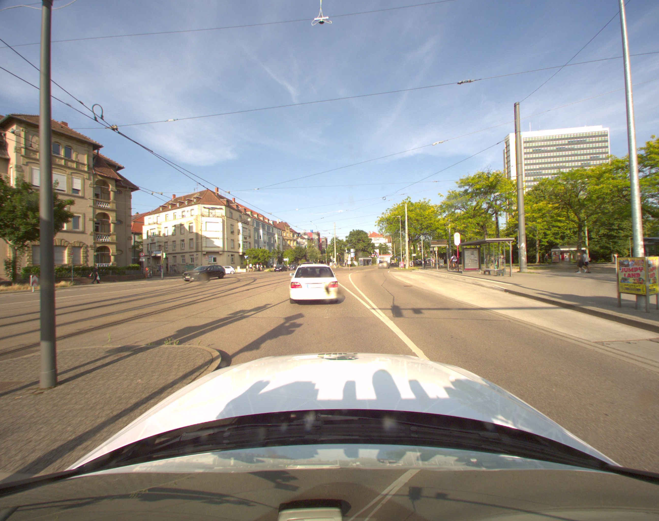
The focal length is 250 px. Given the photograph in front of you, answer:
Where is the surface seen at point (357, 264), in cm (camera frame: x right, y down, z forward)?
(744, 171, 7738)

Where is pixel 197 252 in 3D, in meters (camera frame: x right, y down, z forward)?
(-28.25, -1.24, 50.81)

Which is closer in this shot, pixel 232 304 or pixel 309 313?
pixel 309 313

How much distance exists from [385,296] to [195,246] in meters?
51.0

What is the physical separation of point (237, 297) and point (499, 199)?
88.8 ft

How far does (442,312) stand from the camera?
23.8ft

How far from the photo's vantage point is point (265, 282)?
19.7 meters

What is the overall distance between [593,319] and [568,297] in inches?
108

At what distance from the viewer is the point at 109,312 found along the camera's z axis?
27.0ft

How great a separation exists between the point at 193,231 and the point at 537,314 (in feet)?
188

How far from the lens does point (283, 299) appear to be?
1039 cm

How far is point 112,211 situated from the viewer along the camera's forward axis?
99.3 ft

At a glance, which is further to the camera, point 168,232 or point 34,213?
point 168,232

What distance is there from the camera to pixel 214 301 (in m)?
10.0

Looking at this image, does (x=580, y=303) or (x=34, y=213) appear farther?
(x=34, y=213)

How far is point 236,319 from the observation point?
6.69 meters

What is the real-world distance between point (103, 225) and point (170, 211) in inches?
1059

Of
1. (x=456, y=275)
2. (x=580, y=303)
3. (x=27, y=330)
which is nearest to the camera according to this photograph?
(x=27, y=330)

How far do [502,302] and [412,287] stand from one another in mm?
5726

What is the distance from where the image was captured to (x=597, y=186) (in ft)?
68.9

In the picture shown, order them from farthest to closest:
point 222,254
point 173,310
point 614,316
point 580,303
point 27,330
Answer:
point 222,254, point 173,310, point 580,303, point 27,330, point 614,316

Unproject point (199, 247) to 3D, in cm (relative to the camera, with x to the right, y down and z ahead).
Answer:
(-2784, -232, 5092)

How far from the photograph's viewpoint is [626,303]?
665cm
